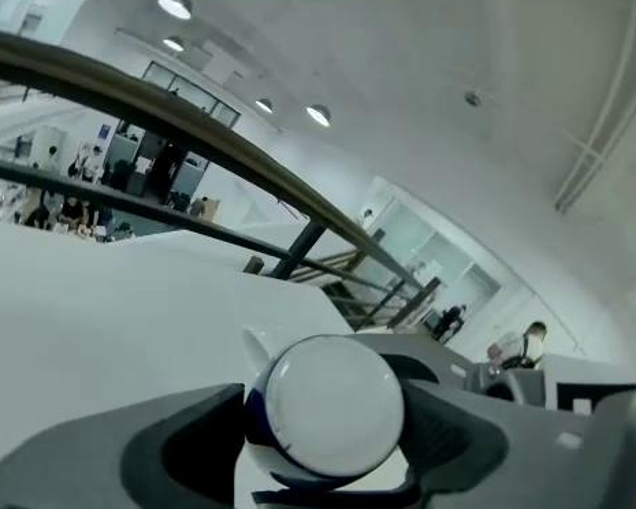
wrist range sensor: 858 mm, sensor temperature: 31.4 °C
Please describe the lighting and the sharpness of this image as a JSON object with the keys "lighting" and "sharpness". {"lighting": "bright indoor lighting", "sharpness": "somewhat soft"}
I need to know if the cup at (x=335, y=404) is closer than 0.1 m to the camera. yes
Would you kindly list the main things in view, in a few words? Cup, gripper jaws, railing, ceiling lamps, people
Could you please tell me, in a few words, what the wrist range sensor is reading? It reads 858 mm
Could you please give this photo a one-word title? Gripping
